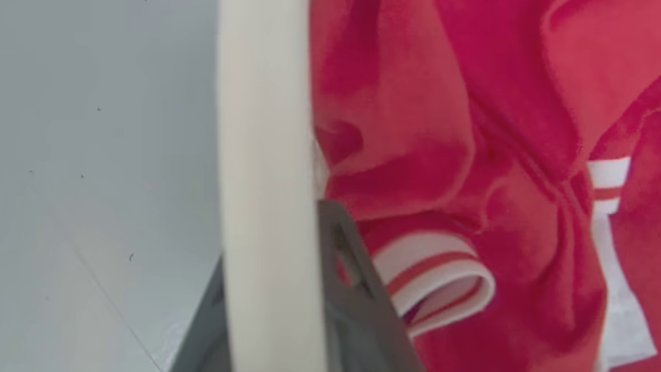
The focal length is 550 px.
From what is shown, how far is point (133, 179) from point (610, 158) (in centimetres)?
16.0

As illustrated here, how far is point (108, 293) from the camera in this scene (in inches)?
8.44

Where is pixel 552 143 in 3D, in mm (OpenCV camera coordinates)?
(53, -10, 135)

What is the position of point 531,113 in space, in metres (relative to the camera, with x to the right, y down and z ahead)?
(0.048, -0.018, 0.135)

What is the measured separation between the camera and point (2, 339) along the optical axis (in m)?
0.22

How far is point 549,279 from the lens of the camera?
0.459 ft

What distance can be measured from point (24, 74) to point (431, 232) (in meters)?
0.17

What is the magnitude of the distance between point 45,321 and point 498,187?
0.18 m

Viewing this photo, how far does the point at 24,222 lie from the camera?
0.21 metres

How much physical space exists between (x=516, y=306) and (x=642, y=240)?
0.04 metres

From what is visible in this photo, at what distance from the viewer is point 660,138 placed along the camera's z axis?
0.504 feet

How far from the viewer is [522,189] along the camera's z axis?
0.14m

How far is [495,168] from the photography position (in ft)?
0.45

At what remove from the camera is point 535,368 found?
0.14 m

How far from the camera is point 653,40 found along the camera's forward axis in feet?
0.46

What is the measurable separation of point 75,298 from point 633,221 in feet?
0.64

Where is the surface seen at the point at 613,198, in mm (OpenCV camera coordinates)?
(76, 3, 153)

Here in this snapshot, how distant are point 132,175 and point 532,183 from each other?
0.14 meters
